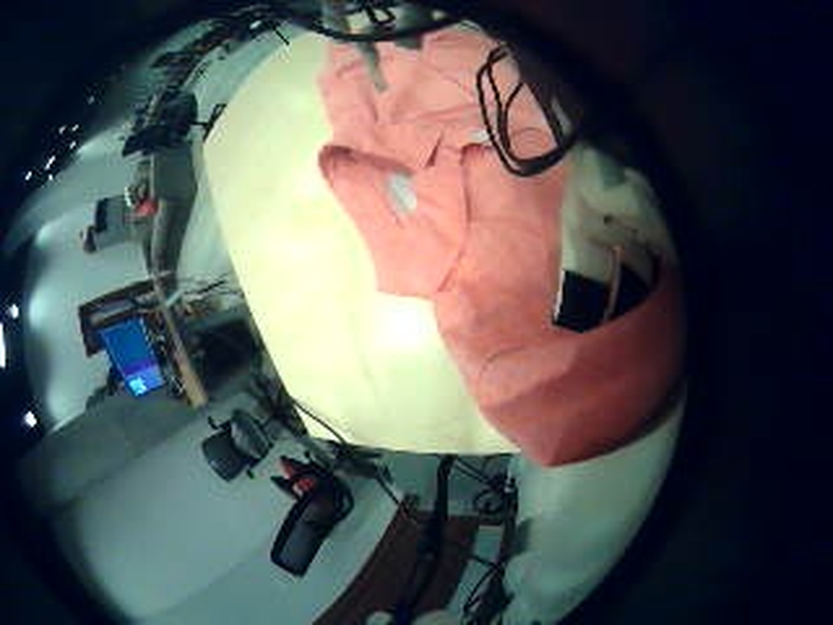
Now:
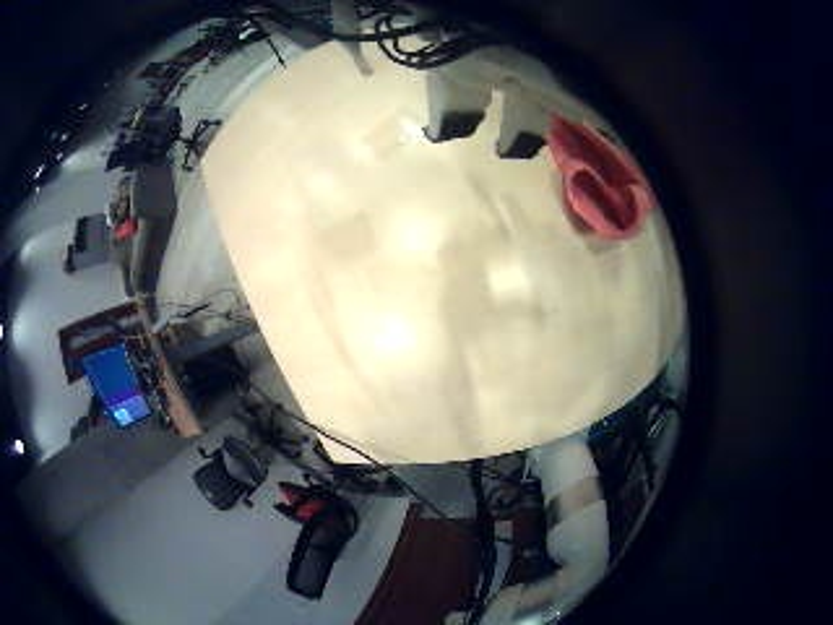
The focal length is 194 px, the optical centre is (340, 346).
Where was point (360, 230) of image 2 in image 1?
[327, 205]
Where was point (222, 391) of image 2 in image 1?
[235, 366]
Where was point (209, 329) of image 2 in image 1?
[226, 305]
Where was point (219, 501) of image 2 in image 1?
[224, 471]
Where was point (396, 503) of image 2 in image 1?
[391, 492]
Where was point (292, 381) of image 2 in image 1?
[276, 358]
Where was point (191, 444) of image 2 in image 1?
[202, 414]
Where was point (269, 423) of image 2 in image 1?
[277, 399]
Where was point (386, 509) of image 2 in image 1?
[380, 495]
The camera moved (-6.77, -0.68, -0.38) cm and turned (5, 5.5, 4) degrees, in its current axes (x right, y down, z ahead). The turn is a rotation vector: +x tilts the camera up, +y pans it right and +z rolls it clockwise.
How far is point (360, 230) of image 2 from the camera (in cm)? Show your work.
Same point in image 1: (327, 205)
Lens distortion: too large to triangulate
Depth by eye: about 20.5 cm
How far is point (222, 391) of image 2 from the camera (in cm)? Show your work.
Same point in image 1: (235, 366)
Lens distortion: too large to triangulate
Depth by eye: about 188.0 cm
